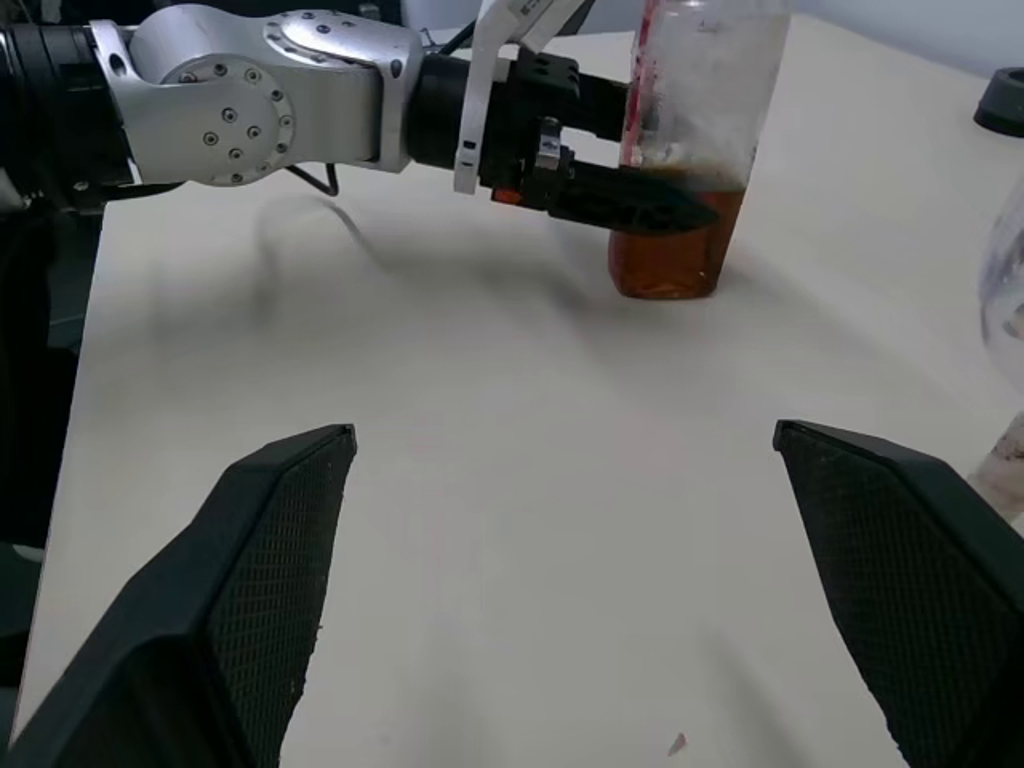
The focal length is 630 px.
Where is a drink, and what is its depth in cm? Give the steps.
Location: (674, 264)
Opposite edges: (610, 244), (728, 244)
Size in pixels = 728 − 610 = 118 px
Actual size ≈ 5.9 cm
Depth = focal length × actual size ÷ size in pixels = 630 × 5.9 ÷ 118 = 31.5 cm
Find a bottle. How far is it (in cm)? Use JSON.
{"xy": [706, 55], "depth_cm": 25.3}
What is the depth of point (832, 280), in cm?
34.3
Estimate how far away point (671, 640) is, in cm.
19.6
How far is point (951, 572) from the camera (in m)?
0.064
